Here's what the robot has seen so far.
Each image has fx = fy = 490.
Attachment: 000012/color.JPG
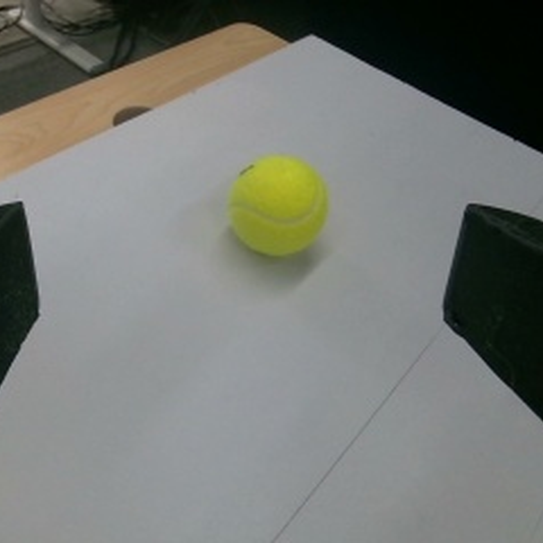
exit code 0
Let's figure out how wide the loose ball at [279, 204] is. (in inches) ~2.4 inches
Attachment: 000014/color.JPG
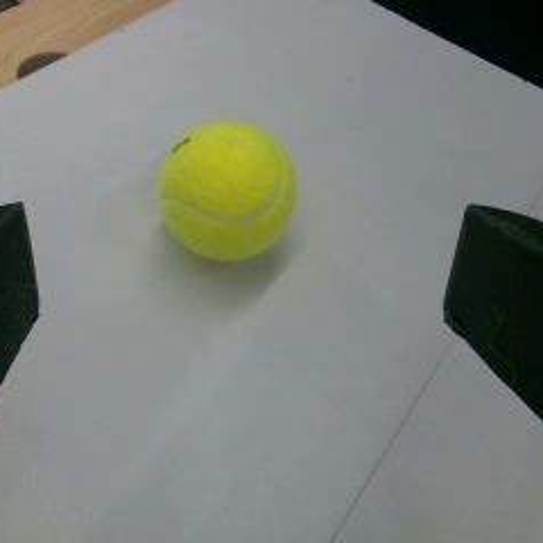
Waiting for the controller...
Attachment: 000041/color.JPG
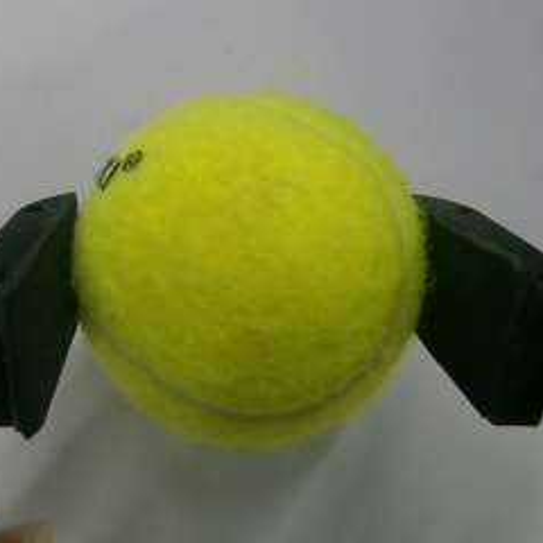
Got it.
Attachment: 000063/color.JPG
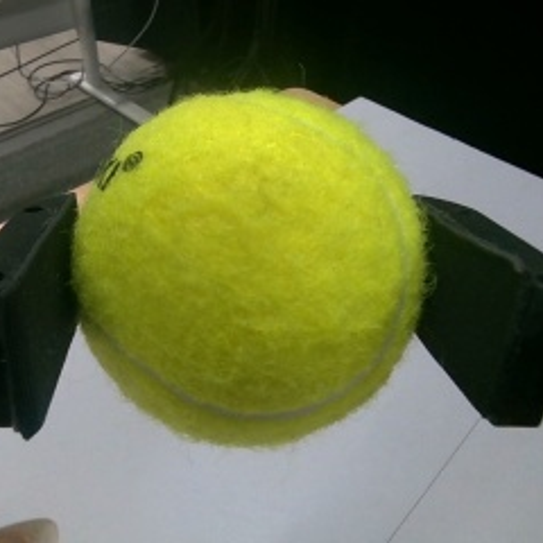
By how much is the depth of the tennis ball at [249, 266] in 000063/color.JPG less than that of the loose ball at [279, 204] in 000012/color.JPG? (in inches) 8.5 inches
